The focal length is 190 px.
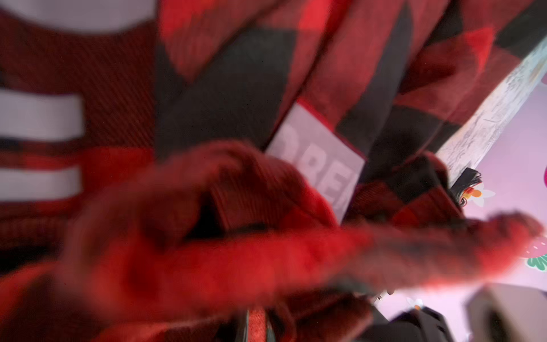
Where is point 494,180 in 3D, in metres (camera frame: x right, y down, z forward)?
(0.559, 0.008, 0.469)

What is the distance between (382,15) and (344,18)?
0.48 inches

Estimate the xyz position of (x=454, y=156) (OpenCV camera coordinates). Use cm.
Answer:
(25.8, -2.7, 26.3)

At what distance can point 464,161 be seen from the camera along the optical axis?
1.085 ft

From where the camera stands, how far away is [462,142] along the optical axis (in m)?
0.251

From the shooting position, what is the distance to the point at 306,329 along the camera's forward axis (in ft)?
0.207

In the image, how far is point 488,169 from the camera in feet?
1.564

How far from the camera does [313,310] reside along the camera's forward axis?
68 millimetres

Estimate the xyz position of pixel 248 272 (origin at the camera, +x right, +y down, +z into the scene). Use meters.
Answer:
(-0.005, 0.024, 0.051)

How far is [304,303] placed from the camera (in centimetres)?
6.8

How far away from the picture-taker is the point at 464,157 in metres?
0.308

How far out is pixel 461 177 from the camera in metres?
0.371

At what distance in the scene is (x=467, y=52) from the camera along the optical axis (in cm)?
6.8
